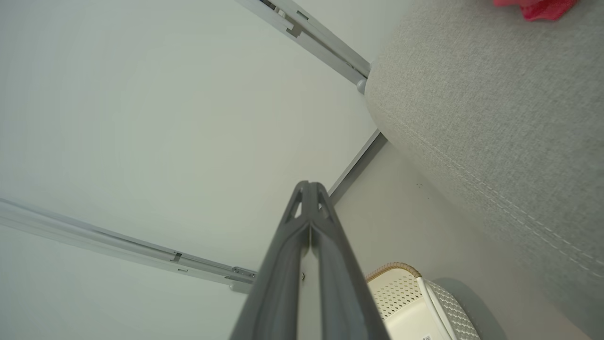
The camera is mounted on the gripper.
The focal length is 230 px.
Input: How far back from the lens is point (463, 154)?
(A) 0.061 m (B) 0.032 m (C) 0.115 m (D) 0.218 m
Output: (D)
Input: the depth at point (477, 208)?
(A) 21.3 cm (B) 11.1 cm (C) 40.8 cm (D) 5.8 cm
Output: (A)
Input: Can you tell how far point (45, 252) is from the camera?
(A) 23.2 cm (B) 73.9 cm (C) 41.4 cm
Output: (B)
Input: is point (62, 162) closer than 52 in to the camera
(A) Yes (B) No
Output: (A)
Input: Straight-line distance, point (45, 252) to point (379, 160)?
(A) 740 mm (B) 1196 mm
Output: (B)
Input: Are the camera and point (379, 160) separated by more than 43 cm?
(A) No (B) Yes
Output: (B)
